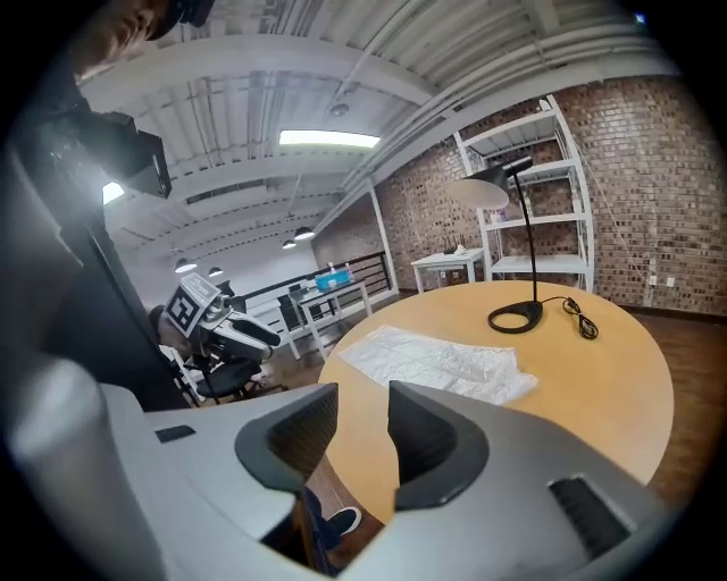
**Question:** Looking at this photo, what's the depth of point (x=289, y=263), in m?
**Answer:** The camera is 5.219 meters from point (x=289, y=263).

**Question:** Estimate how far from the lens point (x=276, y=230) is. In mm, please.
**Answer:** Depth: 4987 millimeters.

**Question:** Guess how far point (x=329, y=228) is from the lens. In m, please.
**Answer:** I'd say 5.332 meters.

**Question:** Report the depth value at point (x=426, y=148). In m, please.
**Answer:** I'd say 2.016 meters.

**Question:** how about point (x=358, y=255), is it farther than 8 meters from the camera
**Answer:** No.

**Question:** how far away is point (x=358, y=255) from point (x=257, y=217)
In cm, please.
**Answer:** I'd say 270.4 centimeters.

